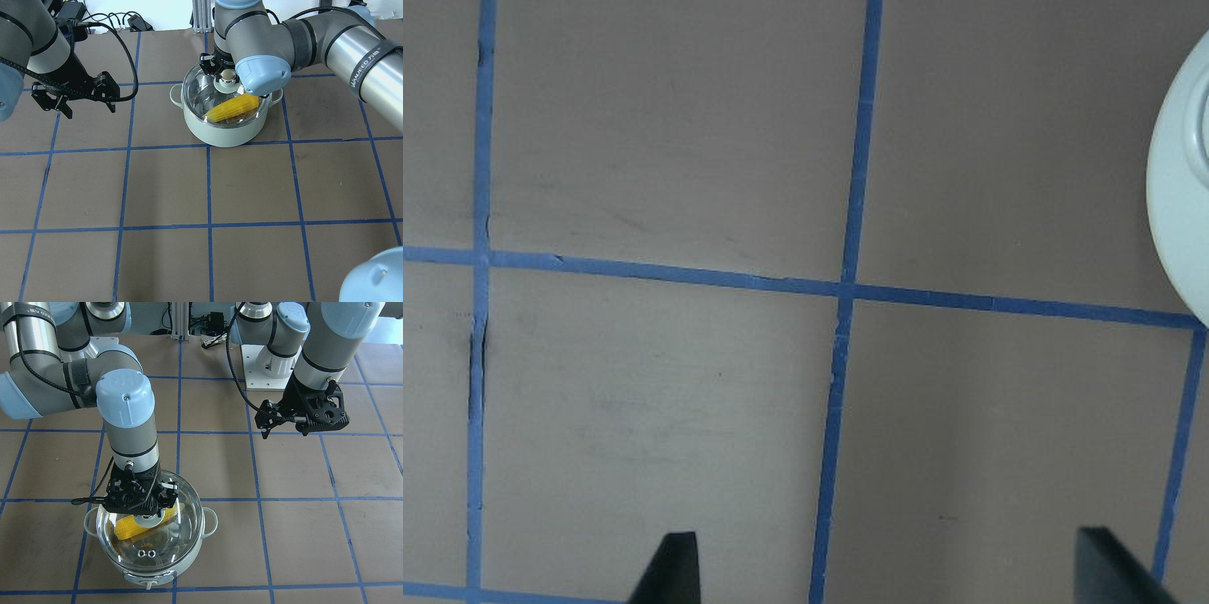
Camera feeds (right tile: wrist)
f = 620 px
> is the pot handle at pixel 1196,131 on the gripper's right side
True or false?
true
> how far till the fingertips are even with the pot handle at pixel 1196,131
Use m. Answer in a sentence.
Measured along the approach axis, the fingertips are short of the pot handle at pixel 1196,131 by 0.131 meters.
